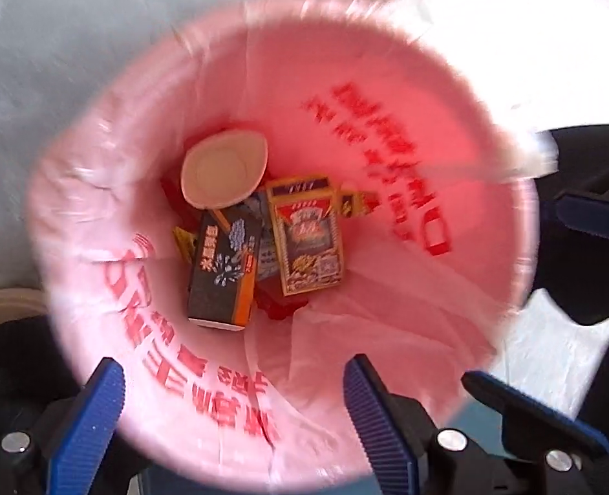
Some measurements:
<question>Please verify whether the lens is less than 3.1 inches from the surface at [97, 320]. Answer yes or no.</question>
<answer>No</answer>
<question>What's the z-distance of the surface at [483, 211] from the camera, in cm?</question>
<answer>Roughly 23.4 centimeters</answer>
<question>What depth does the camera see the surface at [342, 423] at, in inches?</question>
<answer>Roughly 9.4 inches</answer>
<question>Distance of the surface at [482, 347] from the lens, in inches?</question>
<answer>Roughly 8.8 inches</answer>
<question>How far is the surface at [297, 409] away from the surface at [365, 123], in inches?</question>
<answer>Roughly 8.0 inches</answer>
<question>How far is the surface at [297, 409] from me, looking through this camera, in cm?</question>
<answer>Roughly 25.3 centimeters</answer>
